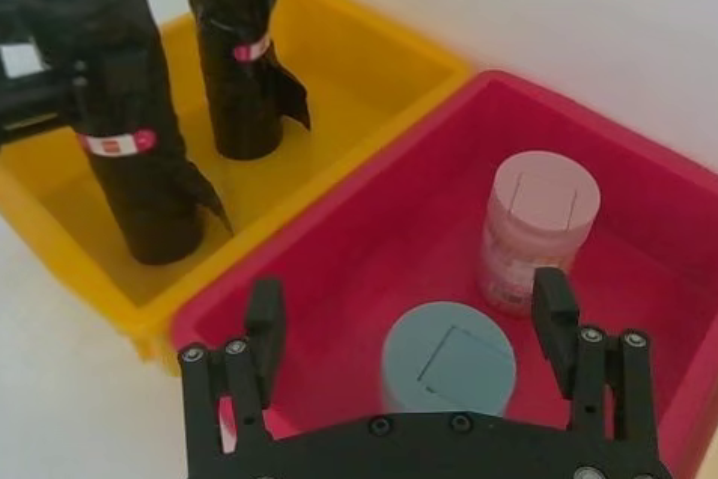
### Okay, and how long is the pink-lidded jar seen at (x=541, y=226)?
[A] 85 mm [B] 146 mm
A

### Depth reading at the red bin seen at (x=684, y=235)?
[A] 318 mm [B] 164 mm
A

### To grasp the pink-lidded jar seen at (x=541, y=226), what opening width is needed?
[A] 30 mm [B] 46 mm [C] 20 mm [D] 69 mm
B

### Please identify which of the yellow bin seen at (x=354, y=54) and the blue-grey-lidded jar seen at (x=450, y=363) is nearest the camera.
[A] the yellow bin [B] the blue-grey-lidded jar
B

